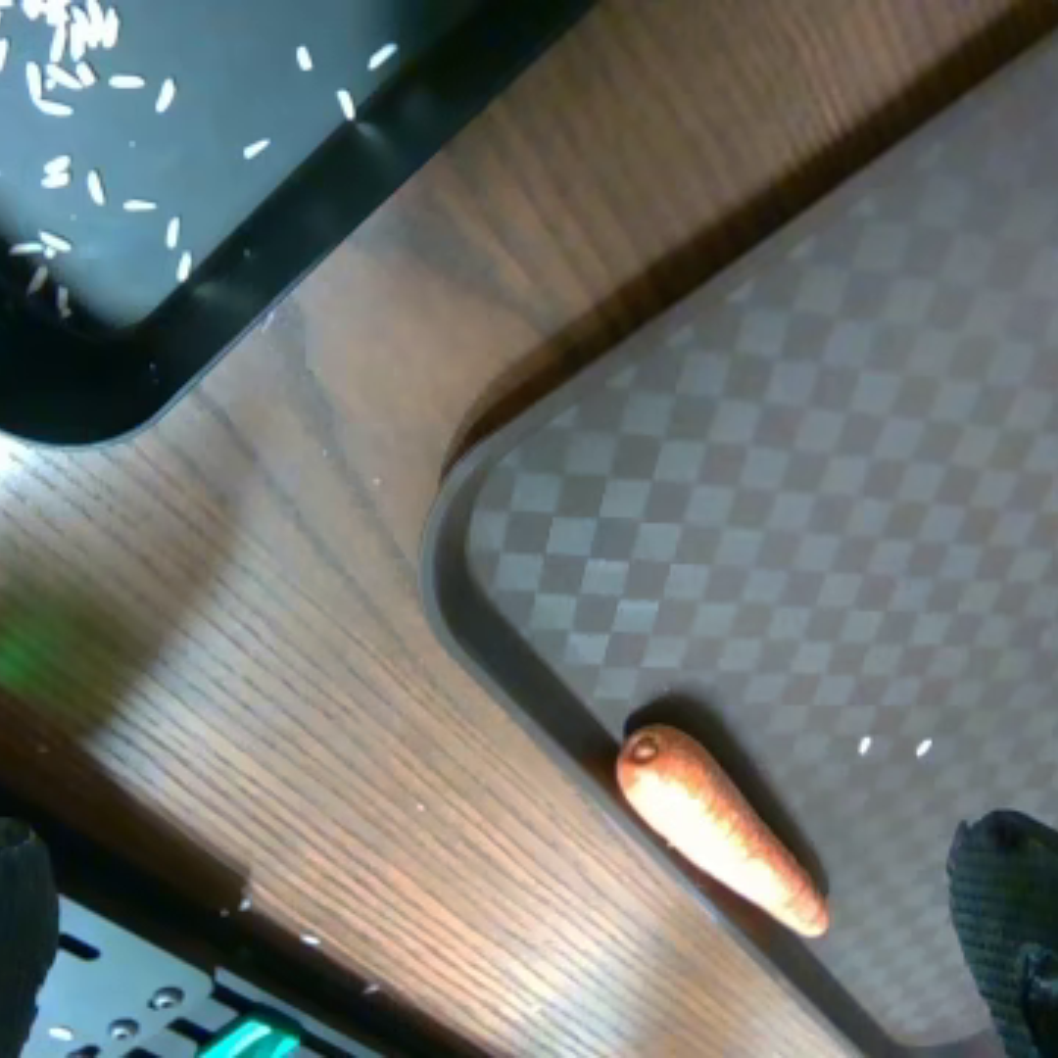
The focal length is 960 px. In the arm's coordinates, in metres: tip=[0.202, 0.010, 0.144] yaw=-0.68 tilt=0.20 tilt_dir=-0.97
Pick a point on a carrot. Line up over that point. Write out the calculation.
Carrot: pixel (680, 792)
Going straight down, the gripper lands at: (367, 357)
Offset right in the picture ≈ 0.084 m
Offset up in the picture ≈ -0.131 m
Picture right, in the arm's axes = (cos(yaw), sin(yaw)) = (cos(-0.68), sin(-0.68)) = (0.778, -0.629)
Picture up, in the arm's axes = (-sin(yaw), cos(yaw)) = (0.629, 0.778)
Move = offset right × picture right + offset up × picture up = 0.084 × (0.778, -0.629) + (-0.131) × (0.629, 0.778) = (-0.017, -0.155) m
Target = tip + move = (0.202, 0.010) + (-0.017, -0.155) = (0.185, -0.145) m
Length of the move = √((-0.017)² + (-0.155)²) = 0.156 m
Lined up before the move (within 0.02 m)? 0.156 ≥ 0.02, so no
